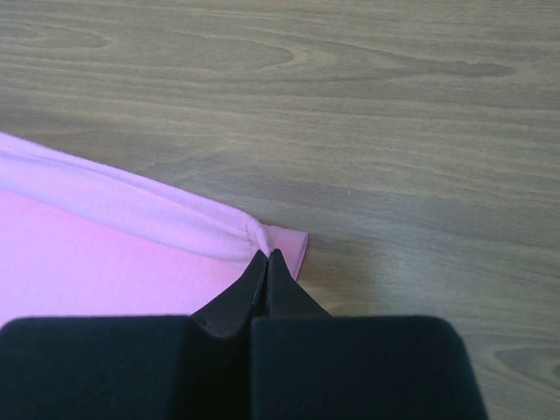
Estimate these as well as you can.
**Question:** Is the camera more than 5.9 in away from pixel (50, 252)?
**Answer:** Yes.

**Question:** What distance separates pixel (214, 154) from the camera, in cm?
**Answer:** Depth: 23.6 cm.

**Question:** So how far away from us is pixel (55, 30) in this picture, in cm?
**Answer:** It's 28.4 cm away.

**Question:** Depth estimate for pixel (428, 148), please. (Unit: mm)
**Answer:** Somewhere near 209 mm.

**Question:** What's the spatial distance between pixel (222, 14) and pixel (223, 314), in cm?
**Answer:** Best guess: 24.5 cm.

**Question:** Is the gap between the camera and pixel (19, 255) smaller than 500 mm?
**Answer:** Yes.

